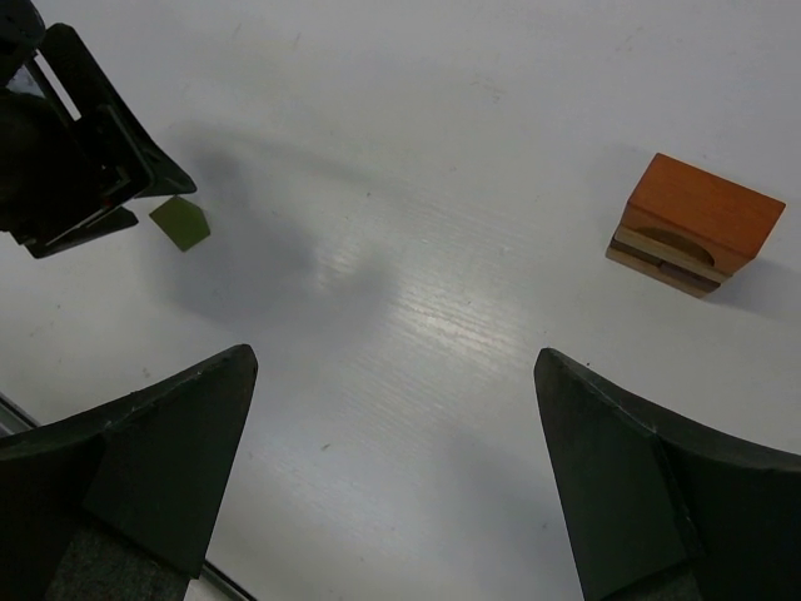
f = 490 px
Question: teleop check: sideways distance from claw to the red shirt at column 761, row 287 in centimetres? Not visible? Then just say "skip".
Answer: skip

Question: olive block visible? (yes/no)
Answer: yes

